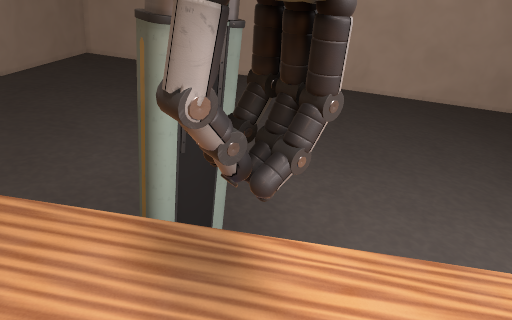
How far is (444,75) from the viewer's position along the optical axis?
4.48 meters

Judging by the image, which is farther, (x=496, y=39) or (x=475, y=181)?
(x=496, y=39)

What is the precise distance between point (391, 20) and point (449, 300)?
15.035 ft

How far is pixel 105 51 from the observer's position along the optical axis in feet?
15.44

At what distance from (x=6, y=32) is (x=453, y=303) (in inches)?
162.26

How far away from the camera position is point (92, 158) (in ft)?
6.88

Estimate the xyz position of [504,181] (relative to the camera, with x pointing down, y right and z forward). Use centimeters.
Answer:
(15.4, 177.7, 255.0)

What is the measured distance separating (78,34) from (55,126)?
2.59 metres

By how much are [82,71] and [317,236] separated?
3.32 metres

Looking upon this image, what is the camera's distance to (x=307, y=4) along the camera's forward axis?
0.592 ft

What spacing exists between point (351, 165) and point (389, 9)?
268.4 cm

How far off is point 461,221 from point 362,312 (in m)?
2.00

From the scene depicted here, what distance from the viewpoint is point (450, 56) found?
4377mm

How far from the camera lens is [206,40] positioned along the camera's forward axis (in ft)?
0.48

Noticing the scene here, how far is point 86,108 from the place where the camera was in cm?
283.7

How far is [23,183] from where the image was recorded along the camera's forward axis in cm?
177.4

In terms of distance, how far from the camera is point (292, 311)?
0.899 ft

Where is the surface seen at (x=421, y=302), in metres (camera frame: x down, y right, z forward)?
(0.120, 0.139, 0.300)

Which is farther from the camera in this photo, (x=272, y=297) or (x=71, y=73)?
(x=71, y=73)

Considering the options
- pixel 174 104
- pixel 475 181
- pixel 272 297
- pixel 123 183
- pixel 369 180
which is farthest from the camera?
pixel 475 181

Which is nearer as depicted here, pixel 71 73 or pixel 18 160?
pixel 18 160

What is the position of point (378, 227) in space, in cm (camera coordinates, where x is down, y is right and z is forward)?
(34.3, 62.2, 181.2)

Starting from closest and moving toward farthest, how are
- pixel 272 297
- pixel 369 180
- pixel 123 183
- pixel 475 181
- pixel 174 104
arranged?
pixel 174 104
pixel 272 297
pixel 123 183
pixel 369 180
pixel 475 181
